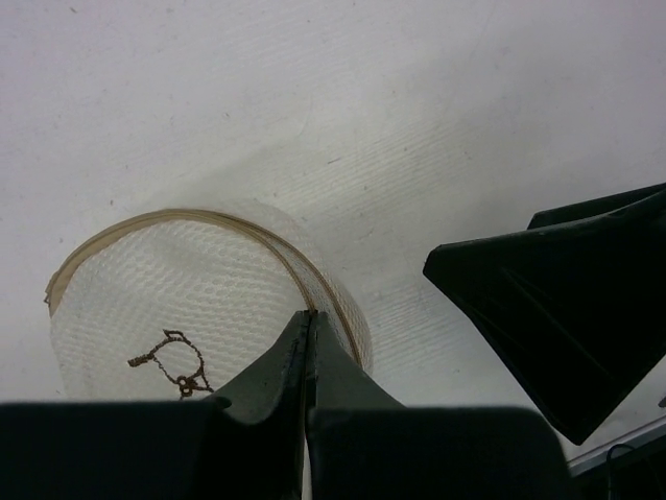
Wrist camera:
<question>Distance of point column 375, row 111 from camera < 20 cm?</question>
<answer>Nope</answer>
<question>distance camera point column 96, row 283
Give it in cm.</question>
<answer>18.5 cm</answer>
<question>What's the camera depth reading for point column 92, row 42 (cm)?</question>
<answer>28.9 cm</answer>
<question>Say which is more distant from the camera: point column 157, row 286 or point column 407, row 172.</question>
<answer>Point column 407, row 172</answer>
